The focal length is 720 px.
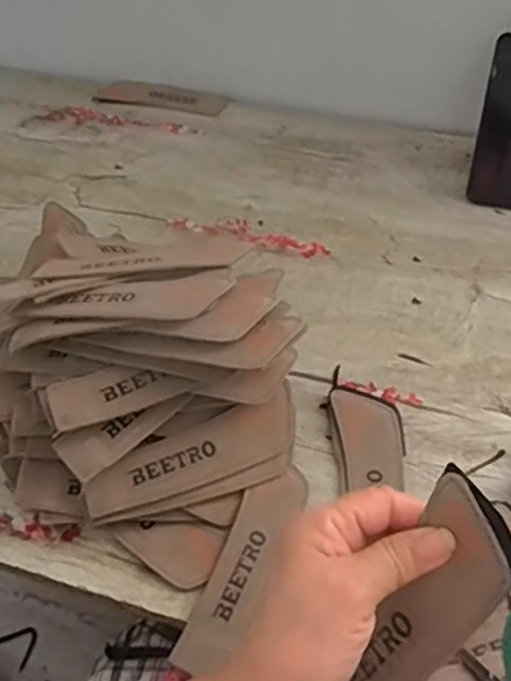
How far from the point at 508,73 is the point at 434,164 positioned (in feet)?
0.429

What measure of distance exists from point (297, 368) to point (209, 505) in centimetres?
14.8

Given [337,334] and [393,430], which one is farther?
[337,334]

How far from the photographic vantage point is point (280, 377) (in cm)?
53.1

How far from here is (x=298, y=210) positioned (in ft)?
2.487

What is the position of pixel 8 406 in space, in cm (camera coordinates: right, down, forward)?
(-18.3, 4.8, 54.3)

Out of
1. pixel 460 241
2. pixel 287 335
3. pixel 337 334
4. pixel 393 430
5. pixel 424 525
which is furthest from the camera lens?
pixel 460 241

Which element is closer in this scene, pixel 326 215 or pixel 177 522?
pixel 177 522

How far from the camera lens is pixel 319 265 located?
0.701 meters

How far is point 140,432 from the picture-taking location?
51.3cm

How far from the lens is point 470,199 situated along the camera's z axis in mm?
758

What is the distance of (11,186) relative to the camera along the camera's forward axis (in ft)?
2.661

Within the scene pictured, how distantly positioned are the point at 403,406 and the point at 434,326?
0.309ft

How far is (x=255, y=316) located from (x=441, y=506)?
0.678 ft

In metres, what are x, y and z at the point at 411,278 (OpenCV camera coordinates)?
(0.149, -0.059, 0.684)

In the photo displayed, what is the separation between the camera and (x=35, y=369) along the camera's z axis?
1.747 feet

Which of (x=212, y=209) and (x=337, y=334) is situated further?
(x=212, y=209)

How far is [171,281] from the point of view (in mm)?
523

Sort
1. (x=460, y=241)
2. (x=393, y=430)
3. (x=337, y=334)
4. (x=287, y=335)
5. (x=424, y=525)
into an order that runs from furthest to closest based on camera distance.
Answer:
(x=460, y=241) → (x=337, y=334) → (x=393, y=430) → (x=287, y=335) → (x=424, y=525)

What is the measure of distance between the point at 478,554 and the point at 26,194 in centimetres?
64.7

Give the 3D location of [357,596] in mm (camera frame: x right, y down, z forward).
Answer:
(43, 106, 307)

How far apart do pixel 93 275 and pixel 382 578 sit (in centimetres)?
32.3

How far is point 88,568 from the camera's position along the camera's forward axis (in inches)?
20.32
